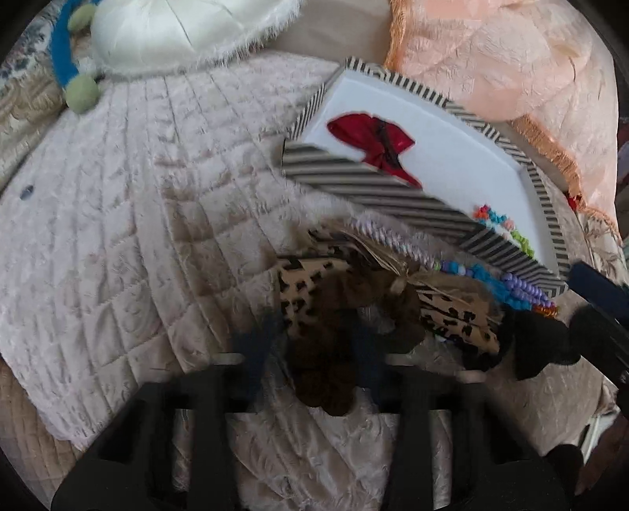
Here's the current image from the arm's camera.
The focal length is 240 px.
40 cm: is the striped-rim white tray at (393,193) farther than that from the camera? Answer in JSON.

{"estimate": false}

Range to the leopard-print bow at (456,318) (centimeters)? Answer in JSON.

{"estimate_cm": 11.7}

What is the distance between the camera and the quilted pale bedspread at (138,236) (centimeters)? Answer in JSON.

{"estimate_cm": 13.0}

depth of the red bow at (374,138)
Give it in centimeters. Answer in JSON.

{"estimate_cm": 18.4}

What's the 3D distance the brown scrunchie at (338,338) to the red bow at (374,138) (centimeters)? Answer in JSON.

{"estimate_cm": 16.4}

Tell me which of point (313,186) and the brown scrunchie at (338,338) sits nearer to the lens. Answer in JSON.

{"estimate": "brown scrunchie at (338,338)"}

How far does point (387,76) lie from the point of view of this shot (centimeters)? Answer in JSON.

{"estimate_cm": 24.6}

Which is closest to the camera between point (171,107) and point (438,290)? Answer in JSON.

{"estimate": "point (438,290)"}

